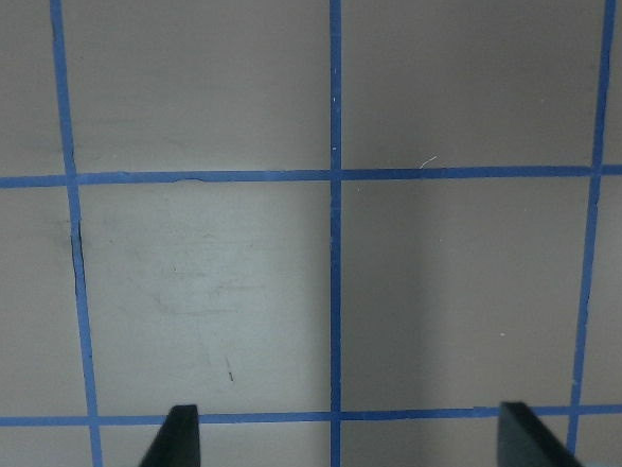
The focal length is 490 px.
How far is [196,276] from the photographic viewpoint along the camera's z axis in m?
0.462

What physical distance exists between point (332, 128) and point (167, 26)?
0.167 meters

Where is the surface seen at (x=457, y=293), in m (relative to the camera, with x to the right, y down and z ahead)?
(0.140, 0.057, 0.471)

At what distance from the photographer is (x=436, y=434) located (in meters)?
0.494

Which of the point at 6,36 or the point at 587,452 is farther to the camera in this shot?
the point at 587,452

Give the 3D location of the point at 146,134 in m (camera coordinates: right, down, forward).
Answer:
(-0.147, -0.089, 0.440)

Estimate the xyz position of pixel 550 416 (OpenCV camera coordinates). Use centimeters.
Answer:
(24.1, 18.4, 49.4)

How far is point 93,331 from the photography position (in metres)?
0.468

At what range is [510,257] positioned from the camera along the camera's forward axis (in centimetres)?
46.7

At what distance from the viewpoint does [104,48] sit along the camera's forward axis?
0.428 m

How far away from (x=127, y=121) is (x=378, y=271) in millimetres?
266

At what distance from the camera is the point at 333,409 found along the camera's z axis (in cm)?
48.7

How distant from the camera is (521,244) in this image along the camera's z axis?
18.30 inches

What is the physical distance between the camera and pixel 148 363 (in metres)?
0.474

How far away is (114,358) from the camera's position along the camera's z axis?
0.473 meters

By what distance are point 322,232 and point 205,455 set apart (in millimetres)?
255

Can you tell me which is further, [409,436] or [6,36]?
[409,436]

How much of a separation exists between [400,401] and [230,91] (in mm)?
337

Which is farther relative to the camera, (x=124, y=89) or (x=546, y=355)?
(x=546, y=355)

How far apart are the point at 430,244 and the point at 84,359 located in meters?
0.350

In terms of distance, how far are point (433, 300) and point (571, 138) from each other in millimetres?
194
